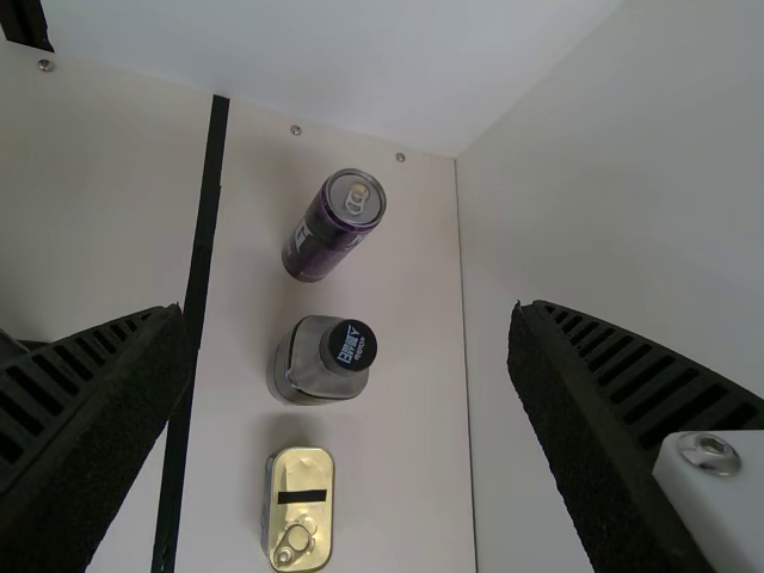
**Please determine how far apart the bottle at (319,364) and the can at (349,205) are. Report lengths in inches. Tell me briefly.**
Somewhere around 5.2 inches.

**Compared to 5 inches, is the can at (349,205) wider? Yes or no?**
no

